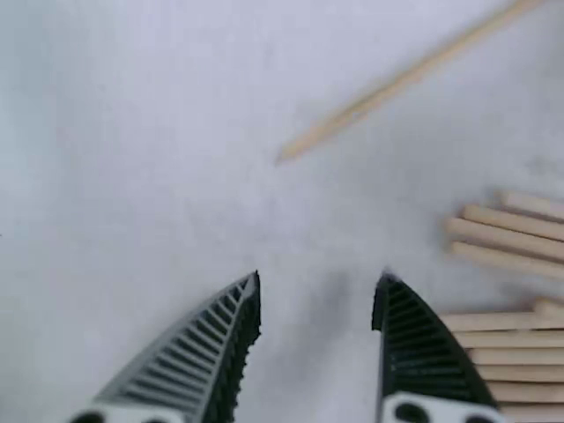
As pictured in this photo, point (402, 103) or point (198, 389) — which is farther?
point (402, 103)

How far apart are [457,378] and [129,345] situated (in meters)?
0.110

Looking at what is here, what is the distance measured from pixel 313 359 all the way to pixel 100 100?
12.1 centimetres

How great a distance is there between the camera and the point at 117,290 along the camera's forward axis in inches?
5.69

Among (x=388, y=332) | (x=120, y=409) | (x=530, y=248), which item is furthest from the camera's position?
(x=530, y=248)

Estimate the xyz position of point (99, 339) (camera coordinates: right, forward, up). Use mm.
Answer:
(-66, 144, -46)

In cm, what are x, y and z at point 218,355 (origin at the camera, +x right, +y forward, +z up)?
(-1.5, 9.1, -3.3)

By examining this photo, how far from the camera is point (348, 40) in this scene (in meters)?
0.143

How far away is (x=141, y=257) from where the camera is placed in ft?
0.474

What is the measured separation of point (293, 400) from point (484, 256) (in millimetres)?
82

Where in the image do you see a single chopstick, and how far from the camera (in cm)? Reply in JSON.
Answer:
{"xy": [397, 84], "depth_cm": 14.1}

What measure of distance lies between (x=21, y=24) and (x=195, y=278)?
117mm

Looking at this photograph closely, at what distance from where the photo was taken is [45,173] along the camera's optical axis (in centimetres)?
14.8

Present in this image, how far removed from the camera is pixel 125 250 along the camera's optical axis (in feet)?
0.475

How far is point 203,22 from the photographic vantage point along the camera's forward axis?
0.146 meters

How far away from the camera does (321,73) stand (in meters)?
0.143

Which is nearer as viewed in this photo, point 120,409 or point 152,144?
point 120,409

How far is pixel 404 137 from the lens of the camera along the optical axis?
0.141m
